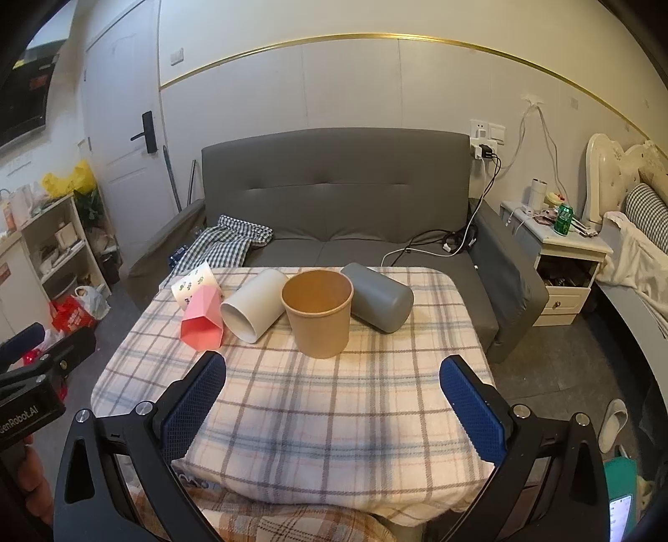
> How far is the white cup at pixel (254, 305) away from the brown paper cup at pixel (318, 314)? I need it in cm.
About 10.4 centimetres, straight-line.
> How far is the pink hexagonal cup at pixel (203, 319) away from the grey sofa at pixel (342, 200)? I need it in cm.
About 76.3 centimetres, straight-line.
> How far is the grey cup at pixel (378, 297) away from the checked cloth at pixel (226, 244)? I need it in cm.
About 77.4 centimetres, straight-line.
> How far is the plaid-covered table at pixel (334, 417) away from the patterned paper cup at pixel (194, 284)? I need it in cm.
About 30.5 centimetres, straight-line.
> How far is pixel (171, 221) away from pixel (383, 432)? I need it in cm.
About 116.3 centimetres, straight-line.
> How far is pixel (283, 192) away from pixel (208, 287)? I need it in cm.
About 70.7 centimetres, straight-line.
